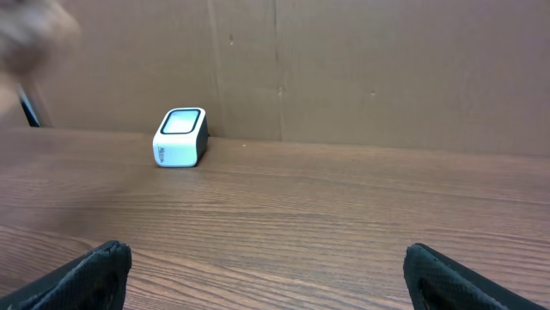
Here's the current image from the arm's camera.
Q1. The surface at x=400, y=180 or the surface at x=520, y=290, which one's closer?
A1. the surface at x=520, y=290

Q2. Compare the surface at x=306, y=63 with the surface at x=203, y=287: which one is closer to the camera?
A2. the surface at x=203, y=287

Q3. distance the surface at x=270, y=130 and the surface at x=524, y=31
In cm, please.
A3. about 49 cm

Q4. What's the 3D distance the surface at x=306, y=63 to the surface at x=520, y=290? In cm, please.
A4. about 47 cm

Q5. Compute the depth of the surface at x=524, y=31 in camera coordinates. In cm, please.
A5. about 45 cm

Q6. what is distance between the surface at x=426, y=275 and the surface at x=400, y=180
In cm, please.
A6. about 43 cm

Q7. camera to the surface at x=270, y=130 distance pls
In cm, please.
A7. about 66 cm

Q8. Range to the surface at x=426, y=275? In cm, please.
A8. about 8 cm

